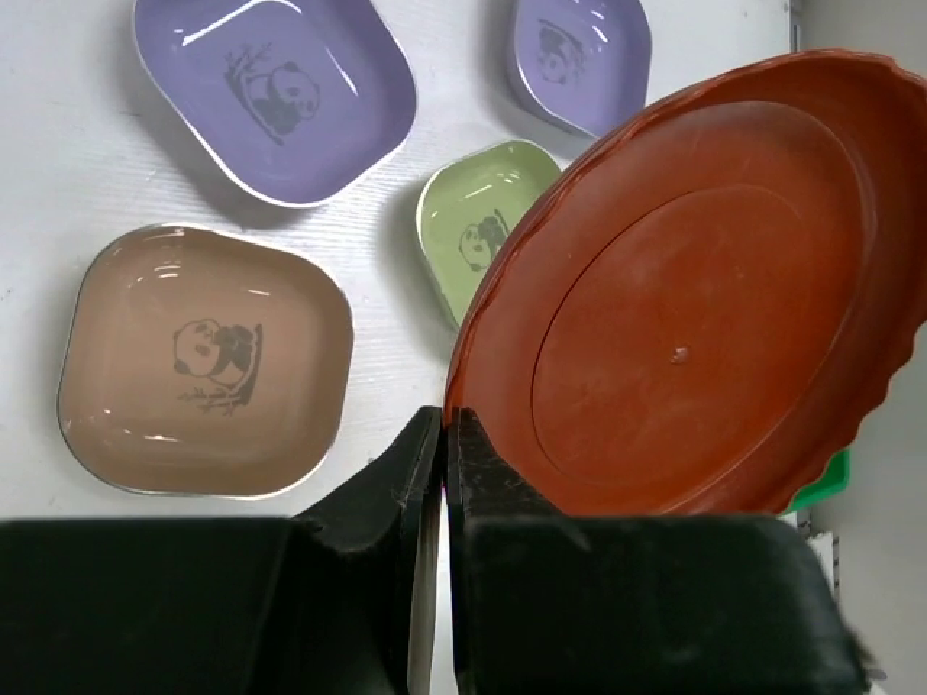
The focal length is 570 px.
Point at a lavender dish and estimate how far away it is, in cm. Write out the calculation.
Position in the image: (294, 90)
Endpoints: (171, 103), (416, 103)
Size in pixels = 416 − 171 = 245 px
Physical size ≈ 14.5 cm
Depth = focal length × physical size / size in pixels = 570 × 14.5 / 245 = 33.7 cm
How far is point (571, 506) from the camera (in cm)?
18.0
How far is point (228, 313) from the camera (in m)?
0.338
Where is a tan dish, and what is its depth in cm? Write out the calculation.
Position in the image: (204, 380)
Endpoints: (183, 492), (231, 238)
Size in pixels = √((231 − 183)² + (492 − 238)²) = 258 px
Physical size ≈ 14.3 cm
Depth = focal length × physical size / size in pixels = 570 × 14.3 / 258 = 31.6 cm
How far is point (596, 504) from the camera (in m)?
0.185
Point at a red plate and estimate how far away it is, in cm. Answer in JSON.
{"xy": [687, 329], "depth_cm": 16.8}
